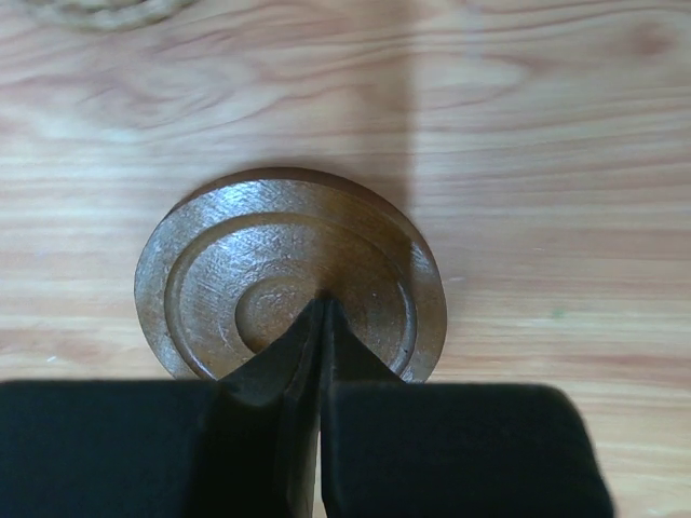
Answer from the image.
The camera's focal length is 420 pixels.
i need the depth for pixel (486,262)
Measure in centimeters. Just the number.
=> 14.3
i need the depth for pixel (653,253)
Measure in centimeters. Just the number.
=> 13.8
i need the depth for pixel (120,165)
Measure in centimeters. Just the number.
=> 13.4
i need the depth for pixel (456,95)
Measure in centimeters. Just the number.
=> 11.8
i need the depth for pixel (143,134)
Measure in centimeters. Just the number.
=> 12.9
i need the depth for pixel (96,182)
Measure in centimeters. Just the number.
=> 13.8
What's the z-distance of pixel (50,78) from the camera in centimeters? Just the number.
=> 12.2
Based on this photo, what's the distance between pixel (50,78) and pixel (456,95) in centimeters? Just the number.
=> 11.8
